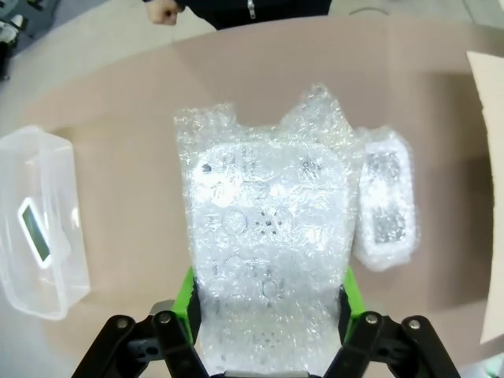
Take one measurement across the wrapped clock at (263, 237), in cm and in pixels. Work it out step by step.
Physical span ≈ 7.2 cm
Edges: (190, 246), (354, 226)
Span in pixels = √((354 − 190)² + (246 − 226)²) = 165 px
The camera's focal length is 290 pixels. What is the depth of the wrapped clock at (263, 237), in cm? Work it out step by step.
Distance = focal length × physical span / span in pixels = 290 × 7.2 / 165 = 12.7 cm
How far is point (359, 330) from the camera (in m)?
0.086
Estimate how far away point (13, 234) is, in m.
0.443
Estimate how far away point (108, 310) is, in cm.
45.7
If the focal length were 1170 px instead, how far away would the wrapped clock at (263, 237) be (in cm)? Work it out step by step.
Distance = focal length × physical span / span in pixels = 1170 × 7.2 / 165 = 51.1 cm
